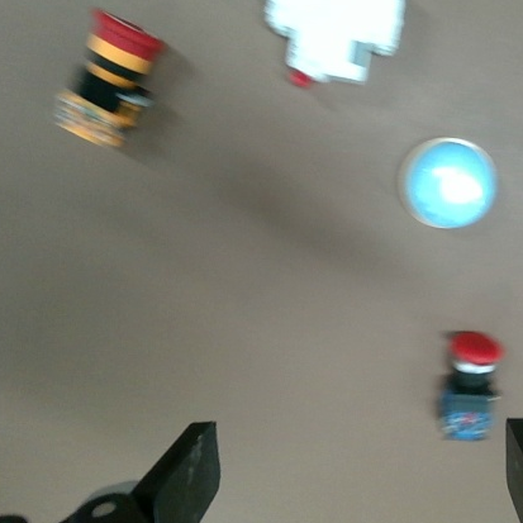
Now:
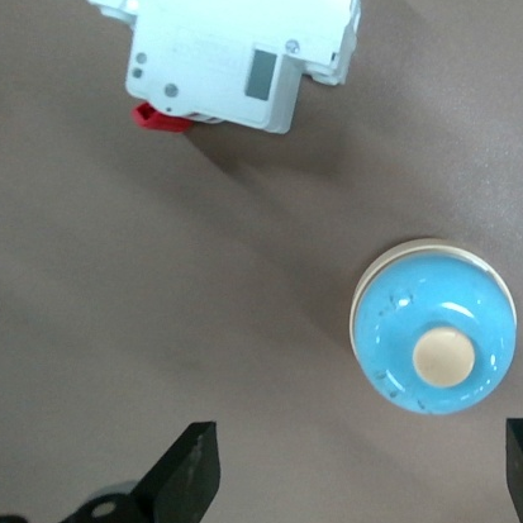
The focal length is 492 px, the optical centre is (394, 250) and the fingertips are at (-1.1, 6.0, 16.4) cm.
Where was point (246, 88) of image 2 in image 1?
[350, 59]
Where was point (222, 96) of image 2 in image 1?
[336, 65]
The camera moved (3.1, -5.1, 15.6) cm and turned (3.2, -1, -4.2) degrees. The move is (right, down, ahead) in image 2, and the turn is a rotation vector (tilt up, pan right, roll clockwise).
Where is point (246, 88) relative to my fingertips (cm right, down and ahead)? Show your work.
In image 1: (350, 59)
Lens distortion: small
With the camera's turn undone = (350, 59) rotated by (-3.2, 1, 4.2) degrees = (372, 88)
Shift in x = 372 - 246 = 126 px
Pixels from centre = 372 - 394 = -22 px
Depth = (focal length · move right - pixels from centre · move ahead) / shift = (492 · 3.1 - (-22) · 15.6) / 126 = (1525.2 - (-343.2)) / 126 = 1868.4 / 126 = 14.8 cm
Right of the camera = (x - centre x) · depth / focal length = (246 - 394) · 14.8 / 492 = -4.5 cm
Down from the camera = (y - centre y) · depth / focal length = (88 - 250) · 14.8 / 492 = -4.9 cm
From the fingertips = (right, down, depth) - fingertips = (-4.5, -4.9, 14.8) - (-1.1, 6.0, 16.4) = (-3.4, -10.9, -1.6) cm
Is that point where the fingertips would close? no
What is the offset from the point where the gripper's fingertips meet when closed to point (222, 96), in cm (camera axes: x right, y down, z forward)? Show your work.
In image 1: (336, 65)
Lens distortion: small
With the camera's turn undone = (336, 65) rotated by (-3.2, 1, 4.2) degrees = (358, 93)
Shift in x = 358 - 222 = 136 px
Pixels from centre = 358 - 394 = -36 px
Depth = (focal length · move right - pixels from centre · move ahead) / shift = (492 · 3.1 - (-36) · 15.6) / 136 = (1525.2 - (-561.6)) / 136 = 2086.8 / 136 = 15.3 cm
Right of the camera = (x - centre x) · depth / focal length = (222 - 394) · 15.3 / 492 = -5.3 cm
Down from the camera = (y - centre y) · depth / focal length = (96 - 250) · 15.3 / 492 = -4.8 cm
From the fingertips = (right, down, depth) - fingertips = (-5.3, -4.8, 15.3) - (-1.1, 6.0, 16.4) = (-4.2, -10.8, -1.1) cm
Is that point where the fingertips would close? no
